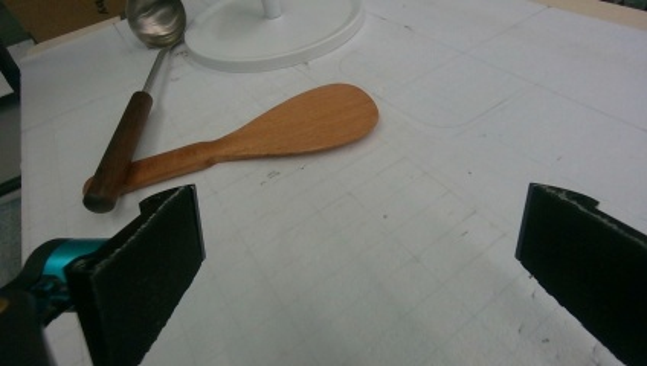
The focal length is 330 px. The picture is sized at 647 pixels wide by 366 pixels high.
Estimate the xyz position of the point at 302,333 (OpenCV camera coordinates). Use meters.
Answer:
(-0.010, 0.073, 0.159)

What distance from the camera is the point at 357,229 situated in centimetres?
19.3

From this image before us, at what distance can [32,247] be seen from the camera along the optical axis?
8.49 inches

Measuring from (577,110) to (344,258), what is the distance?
202 millimetres

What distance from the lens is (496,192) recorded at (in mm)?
198

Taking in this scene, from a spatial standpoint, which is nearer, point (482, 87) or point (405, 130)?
point (405, 130)

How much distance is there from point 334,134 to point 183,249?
0.171 metres

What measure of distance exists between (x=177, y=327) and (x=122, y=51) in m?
0.374

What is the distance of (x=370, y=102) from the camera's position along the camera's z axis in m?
0.257

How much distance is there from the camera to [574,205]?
0.072 meters

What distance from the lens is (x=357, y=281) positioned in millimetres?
173

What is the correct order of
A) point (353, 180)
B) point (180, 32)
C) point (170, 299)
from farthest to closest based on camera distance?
point (180, 32), point (353, 180), point (170, 299)

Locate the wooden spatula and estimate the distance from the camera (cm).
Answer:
(283, 133), 24.9 cm

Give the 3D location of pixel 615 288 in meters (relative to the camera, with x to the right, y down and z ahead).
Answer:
(0.057, 0.021, 0.065)

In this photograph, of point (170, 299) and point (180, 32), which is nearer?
point (170, 299)

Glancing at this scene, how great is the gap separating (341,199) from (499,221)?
0.092 m

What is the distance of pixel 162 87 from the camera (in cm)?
33.2

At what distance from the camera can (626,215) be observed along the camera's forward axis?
0.582 ft
